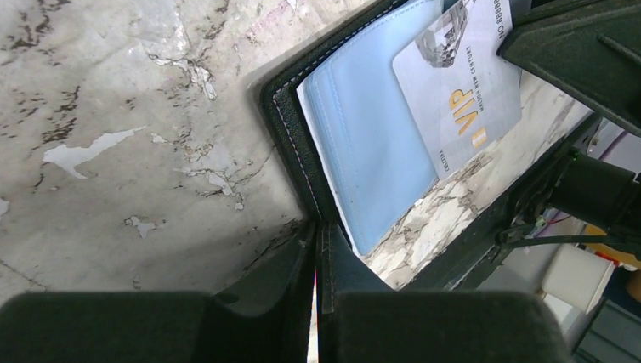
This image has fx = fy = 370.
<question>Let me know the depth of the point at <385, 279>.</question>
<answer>22.1 centimetres</answer>
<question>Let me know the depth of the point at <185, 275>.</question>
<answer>12.0 centimetres</answer>
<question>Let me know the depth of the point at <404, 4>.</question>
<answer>12.3 centimetres</answer>
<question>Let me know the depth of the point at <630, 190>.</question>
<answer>31.9 centimetres</answer>
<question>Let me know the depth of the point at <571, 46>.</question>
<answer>14.4 centimetres</answer>
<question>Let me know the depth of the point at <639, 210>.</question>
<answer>30.1 centimetres</answer>
